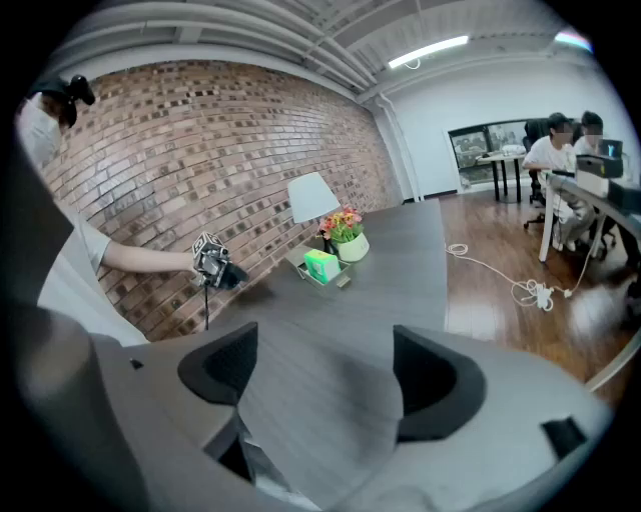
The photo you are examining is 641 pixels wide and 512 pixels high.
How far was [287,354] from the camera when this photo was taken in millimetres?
302

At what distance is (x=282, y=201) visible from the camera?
3.037 ft

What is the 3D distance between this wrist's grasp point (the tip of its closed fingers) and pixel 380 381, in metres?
0.19

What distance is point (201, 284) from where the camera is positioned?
1.221 feet

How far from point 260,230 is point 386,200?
2133 millimetres

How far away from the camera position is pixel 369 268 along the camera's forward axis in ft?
1.55

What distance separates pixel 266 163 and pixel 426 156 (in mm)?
2996

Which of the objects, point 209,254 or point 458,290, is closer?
point 209,254

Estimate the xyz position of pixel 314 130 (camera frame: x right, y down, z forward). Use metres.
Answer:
(-0.068, -1.152, 1.166)

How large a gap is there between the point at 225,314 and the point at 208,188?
61.5cm

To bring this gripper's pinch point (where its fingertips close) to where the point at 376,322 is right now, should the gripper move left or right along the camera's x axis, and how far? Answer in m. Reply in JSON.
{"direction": "right", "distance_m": 0.119}

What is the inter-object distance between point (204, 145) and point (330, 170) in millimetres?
1008

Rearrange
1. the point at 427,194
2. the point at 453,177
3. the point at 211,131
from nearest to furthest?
1. the point at 211,131
2. the point at 453,177
3. the point at 427,194

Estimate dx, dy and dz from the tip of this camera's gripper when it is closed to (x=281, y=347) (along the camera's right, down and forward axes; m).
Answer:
(-0.091, 0.173, 0.221)

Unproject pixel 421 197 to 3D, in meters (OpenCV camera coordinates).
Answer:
(2.062, -1.199, 2.720)

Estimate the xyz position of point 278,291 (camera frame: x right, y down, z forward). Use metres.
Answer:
(-0.176, 0.150, 0.592)

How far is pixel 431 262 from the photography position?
1.188 feet

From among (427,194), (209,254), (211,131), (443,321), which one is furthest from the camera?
(427,194)

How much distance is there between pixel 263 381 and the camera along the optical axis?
25.3 cm

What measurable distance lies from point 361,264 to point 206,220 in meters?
0.72

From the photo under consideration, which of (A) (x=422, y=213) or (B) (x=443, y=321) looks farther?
(A) (x=422, y=213)

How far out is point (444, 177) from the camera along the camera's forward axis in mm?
2261

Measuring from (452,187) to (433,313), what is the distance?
11.173 ft

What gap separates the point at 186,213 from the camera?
0.54 m

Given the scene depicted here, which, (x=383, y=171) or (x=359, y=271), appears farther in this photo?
(x=383, y=171)

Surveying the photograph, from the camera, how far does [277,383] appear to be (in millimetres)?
242

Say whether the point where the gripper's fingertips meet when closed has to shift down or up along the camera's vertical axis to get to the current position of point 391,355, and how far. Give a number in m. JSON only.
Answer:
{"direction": "down", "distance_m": 0.118}
